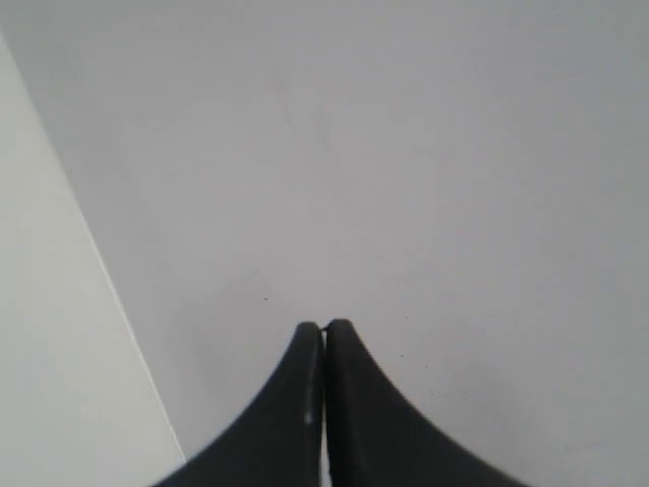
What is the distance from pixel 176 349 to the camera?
712 millimetres

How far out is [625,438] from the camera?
592 mm

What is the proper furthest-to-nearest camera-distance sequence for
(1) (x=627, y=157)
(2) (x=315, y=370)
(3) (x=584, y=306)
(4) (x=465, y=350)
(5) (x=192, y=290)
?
(5) (x=192, y=290) > (4) (x=465, y=350) > (3) (x=584, y=306) > (1) (x=627, y=157) > (2) (x=315, y=370)

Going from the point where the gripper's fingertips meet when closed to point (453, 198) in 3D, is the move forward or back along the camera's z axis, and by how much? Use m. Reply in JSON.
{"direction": "forward", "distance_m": 0.459}

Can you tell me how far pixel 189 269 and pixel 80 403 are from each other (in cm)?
20.4

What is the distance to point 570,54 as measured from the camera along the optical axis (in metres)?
0.515

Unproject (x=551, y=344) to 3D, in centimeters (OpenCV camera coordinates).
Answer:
(27.1, 14.4, 59.6)

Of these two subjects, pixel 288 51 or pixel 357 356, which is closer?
pixel 357 356

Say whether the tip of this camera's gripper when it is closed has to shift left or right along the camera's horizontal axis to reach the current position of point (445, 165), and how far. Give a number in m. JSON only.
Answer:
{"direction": "right", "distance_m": 0.142}

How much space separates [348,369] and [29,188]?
2.185ft

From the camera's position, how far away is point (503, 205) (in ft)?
1.866

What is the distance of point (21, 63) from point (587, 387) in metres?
0.828

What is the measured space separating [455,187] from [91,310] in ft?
1.627

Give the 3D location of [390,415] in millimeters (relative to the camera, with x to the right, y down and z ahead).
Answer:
(11, 30, 78)

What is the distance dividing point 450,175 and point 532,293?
0.170 meters

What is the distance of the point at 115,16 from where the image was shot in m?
0.624

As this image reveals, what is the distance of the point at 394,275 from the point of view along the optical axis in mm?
617

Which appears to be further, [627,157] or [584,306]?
[584,306]

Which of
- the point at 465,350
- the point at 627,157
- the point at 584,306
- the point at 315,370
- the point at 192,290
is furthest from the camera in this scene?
the point at 192,290

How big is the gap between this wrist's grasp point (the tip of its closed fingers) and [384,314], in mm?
524

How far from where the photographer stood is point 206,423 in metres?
0.726

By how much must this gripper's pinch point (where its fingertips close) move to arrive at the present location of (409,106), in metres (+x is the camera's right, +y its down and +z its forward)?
(0.099, -0.164, 0.447)

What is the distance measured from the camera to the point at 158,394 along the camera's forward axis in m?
0.739

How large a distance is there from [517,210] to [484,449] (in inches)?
12.40

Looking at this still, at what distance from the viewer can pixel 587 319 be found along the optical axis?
1.896ft

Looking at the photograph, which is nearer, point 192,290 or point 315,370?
point 315,370

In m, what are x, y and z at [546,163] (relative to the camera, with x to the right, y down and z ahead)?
(0.244, -0.064, 0.547)
